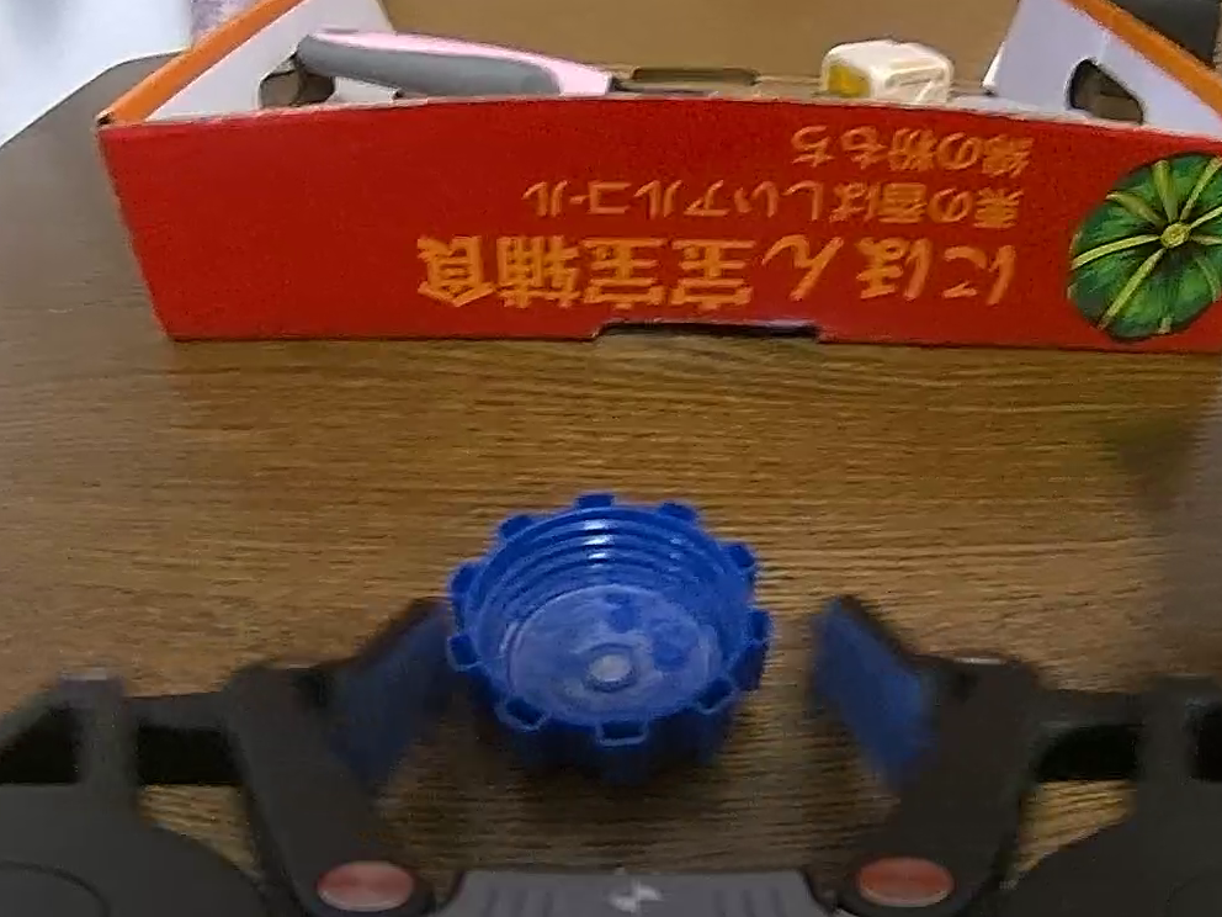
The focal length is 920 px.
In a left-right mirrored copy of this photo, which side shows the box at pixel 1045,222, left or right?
left
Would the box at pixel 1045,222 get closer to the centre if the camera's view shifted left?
no
